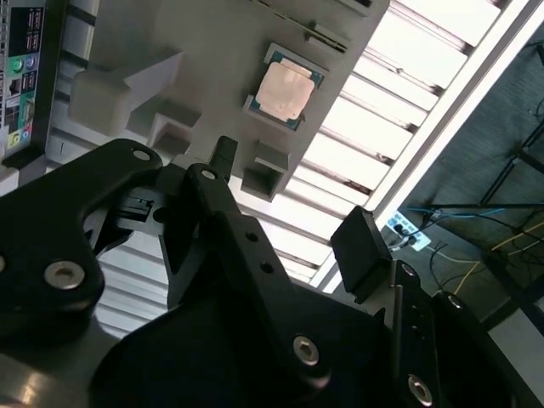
Of the two, the spot at pixel (x=499, y=160) and the cpu @ (x=285, y=87), the farther is the spot at pixel (x=499, y=160).
From where the picture was taken, the spot at pixel (x=507, y=133) is about 1.17 m away.
The distance from the camera to the spot at pixel (x=25, y=66) exceeds that to the spot at pixel (x=94, y=108) by 0.09 m.
The spot at pixel (x=82, y=38) has a depth from the camera of 0.30 m.
The spot at pixel (x=521, y=75) sits 1.07 m from the camera.
The z-distance from the camera to the spot at pixel (x=65, y=79) is 0.32 m.
The segment joining the cpu @ (x=285, y=87) and the spot at pixel (x=82, y=38) has a length of 0.19 m.
